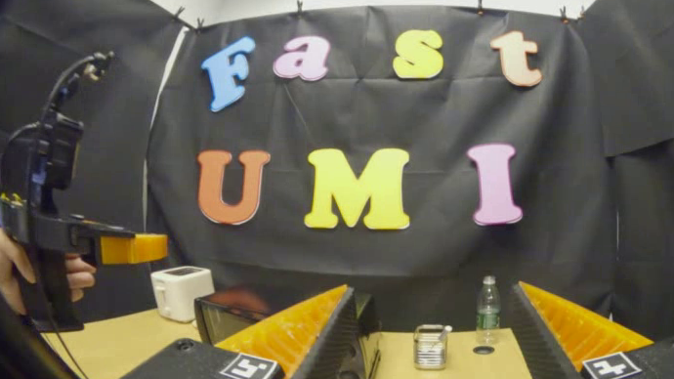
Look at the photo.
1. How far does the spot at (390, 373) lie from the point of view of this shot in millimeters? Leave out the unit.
611
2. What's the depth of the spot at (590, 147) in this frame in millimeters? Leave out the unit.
815
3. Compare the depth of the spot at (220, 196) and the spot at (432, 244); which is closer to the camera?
spot at (432, 244)
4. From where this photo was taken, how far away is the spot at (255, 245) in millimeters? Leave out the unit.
1125
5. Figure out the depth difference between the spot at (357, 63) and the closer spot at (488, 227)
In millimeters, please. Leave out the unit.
235
